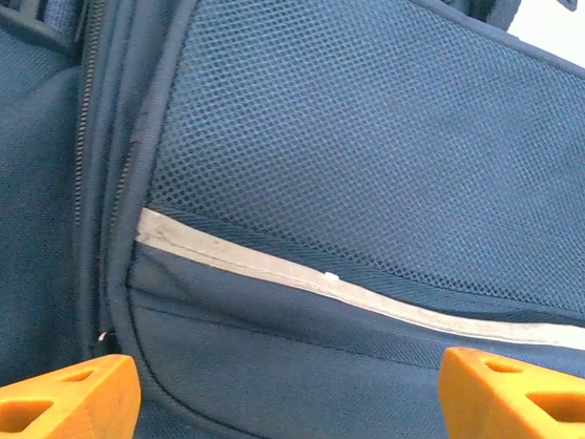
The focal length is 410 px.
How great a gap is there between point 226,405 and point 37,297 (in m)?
0.078

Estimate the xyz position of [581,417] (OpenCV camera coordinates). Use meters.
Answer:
(0.050, 0.034, 0.071)

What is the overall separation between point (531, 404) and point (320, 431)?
93mm

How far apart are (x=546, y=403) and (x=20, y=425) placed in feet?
0.309

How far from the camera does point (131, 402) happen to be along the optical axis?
9.1 centimetres

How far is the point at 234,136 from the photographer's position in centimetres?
11.3

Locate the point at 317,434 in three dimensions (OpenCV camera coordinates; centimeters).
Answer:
(0.9, 7.5, 14.3)

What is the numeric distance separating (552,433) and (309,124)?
0.297 feet

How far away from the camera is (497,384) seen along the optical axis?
7.2cm

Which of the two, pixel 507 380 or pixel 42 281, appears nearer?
pixel 507 380

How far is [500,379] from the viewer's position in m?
0.074

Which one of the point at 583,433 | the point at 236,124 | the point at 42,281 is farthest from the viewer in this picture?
the point at 42,281

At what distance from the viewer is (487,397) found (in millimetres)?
73

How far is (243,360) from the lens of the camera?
0.133 m

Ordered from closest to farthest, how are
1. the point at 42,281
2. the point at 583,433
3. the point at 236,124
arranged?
the point at 583,433 < the point at 236,124 < the point at 42,281

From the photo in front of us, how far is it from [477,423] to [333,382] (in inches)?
2.76

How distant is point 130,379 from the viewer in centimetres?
9.0

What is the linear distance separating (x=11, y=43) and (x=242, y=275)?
11.9 cm

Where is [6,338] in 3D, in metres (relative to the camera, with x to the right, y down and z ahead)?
(-0.097, 0.041, 0.135)

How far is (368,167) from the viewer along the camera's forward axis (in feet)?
0.415

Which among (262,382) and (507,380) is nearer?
(507,380)

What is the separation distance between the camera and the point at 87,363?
0.084 m

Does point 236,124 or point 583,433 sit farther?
point 236,124
